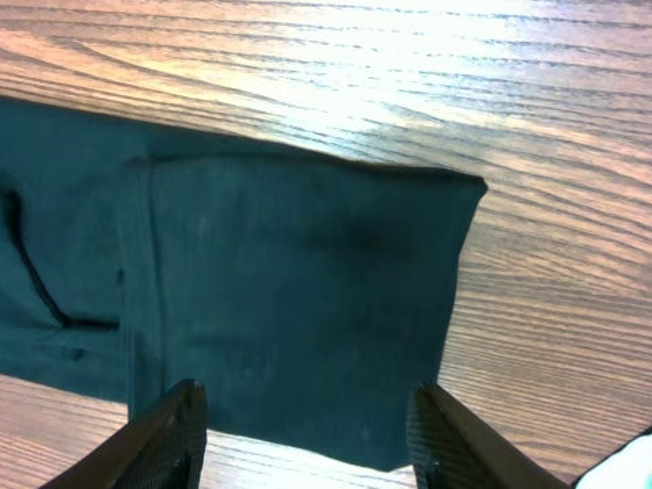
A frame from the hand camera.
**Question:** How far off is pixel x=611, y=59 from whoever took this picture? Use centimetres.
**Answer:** Approximately 19.5 cm.

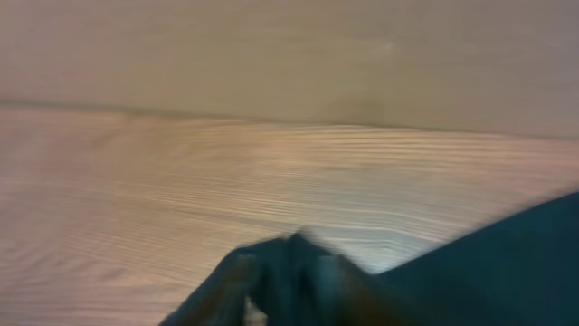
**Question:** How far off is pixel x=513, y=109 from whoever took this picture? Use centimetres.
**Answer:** Approximately 34.0 cm.

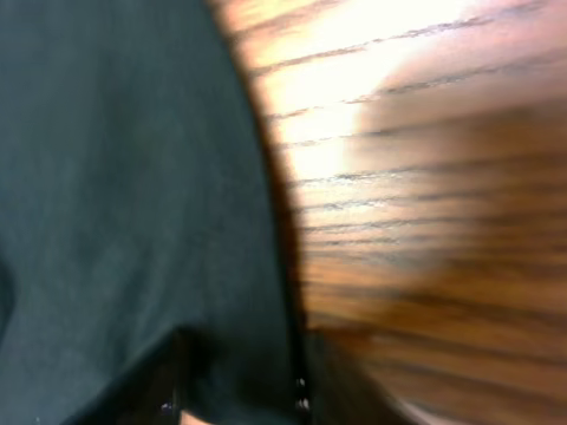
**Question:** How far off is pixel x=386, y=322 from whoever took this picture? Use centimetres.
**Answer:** Approximately 9.0 cm.

